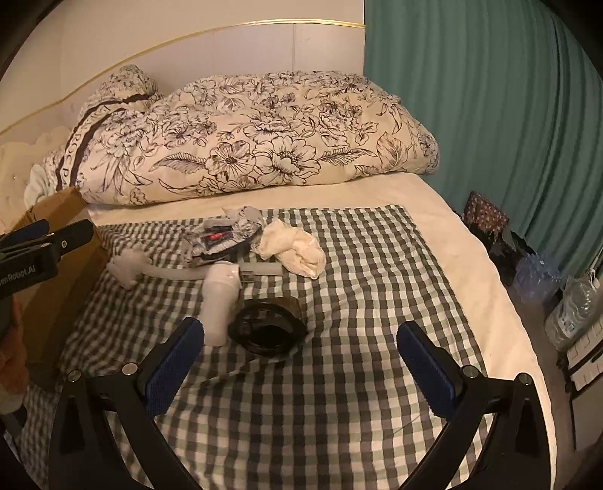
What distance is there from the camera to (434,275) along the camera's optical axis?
26.1cm

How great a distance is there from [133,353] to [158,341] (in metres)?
0.038

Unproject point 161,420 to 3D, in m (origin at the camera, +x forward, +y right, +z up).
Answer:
(0.147, -0.133, -0.159)

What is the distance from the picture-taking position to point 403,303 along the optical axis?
24.6 cm

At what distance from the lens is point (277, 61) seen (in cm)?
82.3

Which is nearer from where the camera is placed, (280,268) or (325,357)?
(325,357)

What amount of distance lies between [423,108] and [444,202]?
942 millimetres

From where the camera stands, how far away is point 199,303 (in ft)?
0.874

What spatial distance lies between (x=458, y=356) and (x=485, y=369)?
0.041 m

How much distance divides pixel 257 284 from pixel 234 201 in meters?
0.234

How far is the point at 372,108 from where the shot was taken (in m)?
0.502

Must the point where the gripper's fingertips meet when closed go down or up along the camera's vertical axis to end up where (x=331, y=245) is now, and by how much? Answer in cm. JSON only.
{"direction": "up", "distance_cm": 4.8}

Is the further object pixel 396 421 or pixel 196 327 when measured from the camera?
pixel 396 421

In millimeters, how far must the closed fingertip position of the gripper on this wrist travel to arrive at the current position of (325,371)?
103

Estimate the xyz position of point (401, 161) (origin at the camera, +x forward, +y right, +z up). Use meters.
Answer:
(0.507, 0.249, 0.228)

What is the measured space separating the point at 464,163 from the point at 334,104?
1240mm

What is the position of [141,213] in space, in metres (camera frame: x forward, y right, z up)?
(0.437, -0.364, 0.091)

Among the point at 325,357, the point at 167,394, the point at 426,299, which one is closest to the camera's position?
the point at 167,394

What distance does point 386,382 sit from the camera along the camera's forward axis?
183mm

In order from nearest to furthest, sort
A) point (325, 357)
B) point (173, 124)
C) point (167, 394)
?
point (167, 394) < point (325, 357) < point (173, 124)

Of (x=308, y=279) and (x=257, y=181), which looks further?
(x=257, y=181)

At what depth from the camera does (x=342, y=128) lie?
18.62 inches

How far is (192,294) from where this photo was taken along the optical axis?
0.904 feet

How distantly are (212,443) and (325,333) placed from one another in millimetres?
157

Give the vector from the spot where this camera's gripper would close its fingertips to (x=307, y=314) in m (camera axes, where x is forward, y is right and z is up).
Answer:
(0.120, 0.006, -0.031)

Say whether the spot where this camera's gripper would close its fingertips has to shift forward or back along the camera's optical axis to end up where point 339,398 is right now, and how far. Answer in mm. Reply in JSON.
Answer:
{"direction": "forward", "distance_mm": 47}

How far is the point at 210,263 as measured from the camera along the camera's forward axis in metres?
0.279
